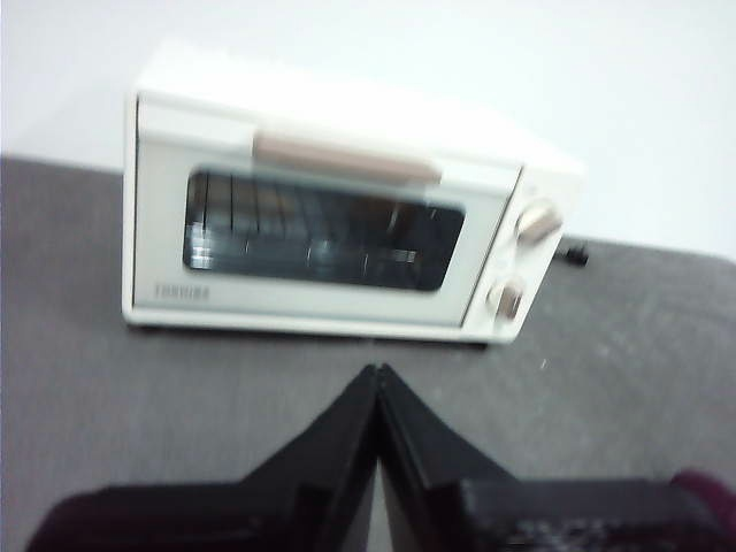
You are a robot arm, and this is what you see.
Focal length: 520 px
| the surface at (6, 174) distance from lens | 25.3 inches. |
| the surface at (706, 67) or the surface at (411, 29) in front | The surface at (411, 29). |
| the surface at (584, 253) camera range | 33.1 inches. |
| deeper object, the surface at (18, 94) vs the surface at (396, 495) | The surface at (18, 94). |
| measured depth of the surface at (505, 78) | 30.6 inches. |
